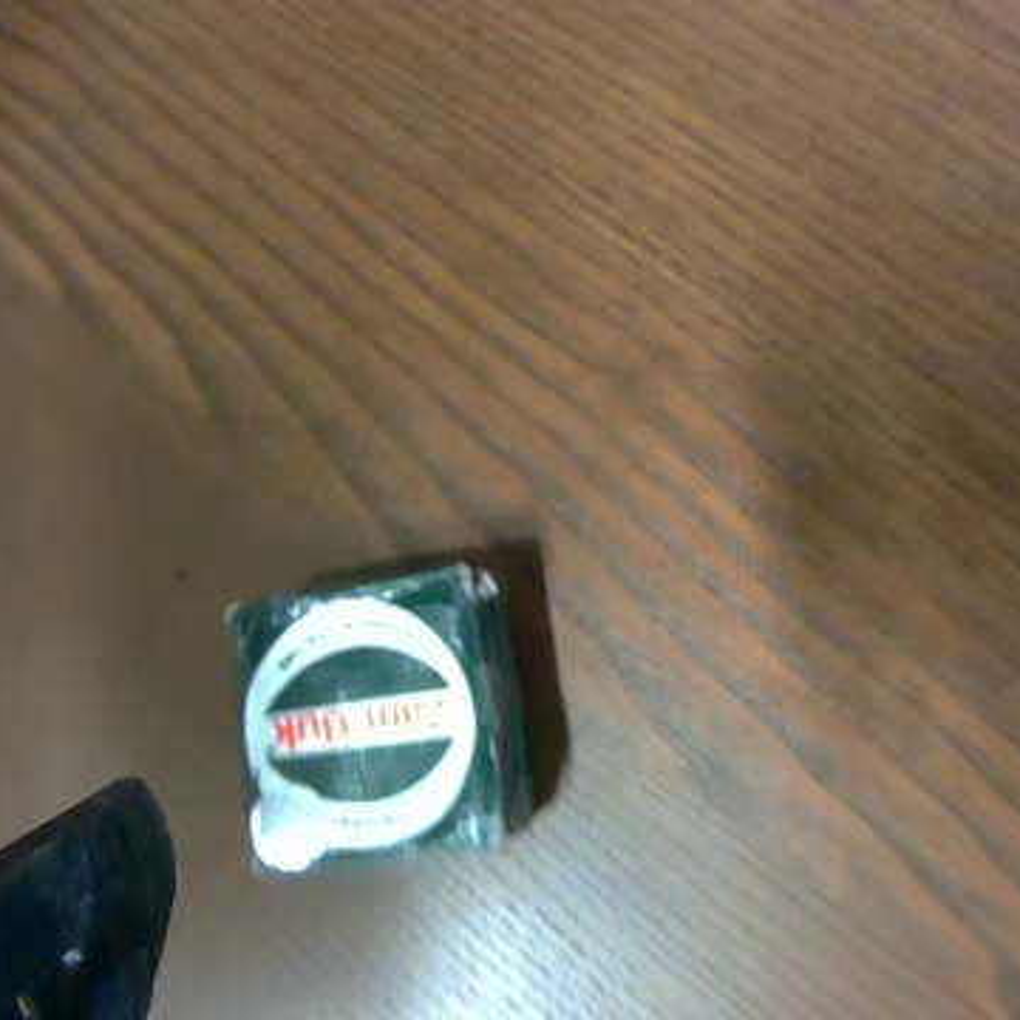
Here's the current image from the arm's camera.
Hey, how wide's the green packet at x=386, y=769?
6.3 cm
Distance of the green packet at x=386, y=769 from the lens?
20.5 cm
